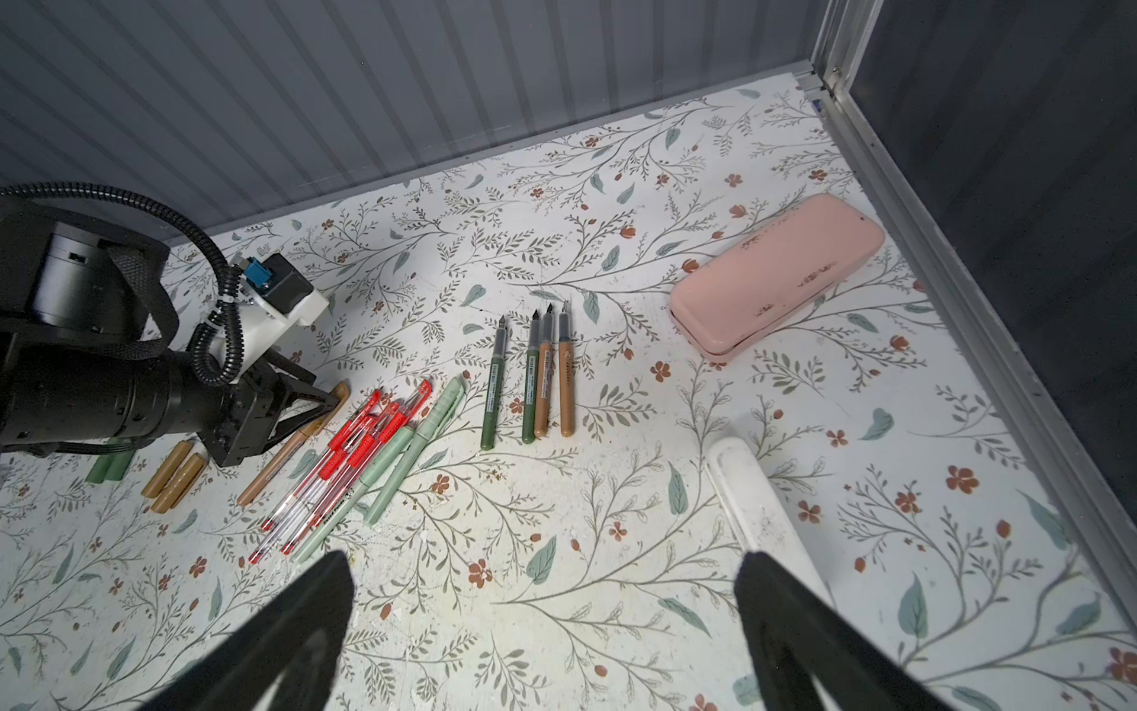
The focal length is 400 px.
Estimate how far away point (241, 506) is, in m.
0.38
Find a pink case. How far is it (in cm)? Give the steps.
Location: (736, 300)
Opposite edges: (684, 334), (861, 214)
Span in pixels = sqrt((861 - 684)^2 + (334 - 214)^2) = 214 px
True span: about 16.8 cm
Depth = focal length * true span / span in pixels = 400 * 16.8 / 214 = 31.4 cm
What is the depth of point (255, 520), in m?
0.38
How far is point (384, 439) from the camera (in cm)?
36.8
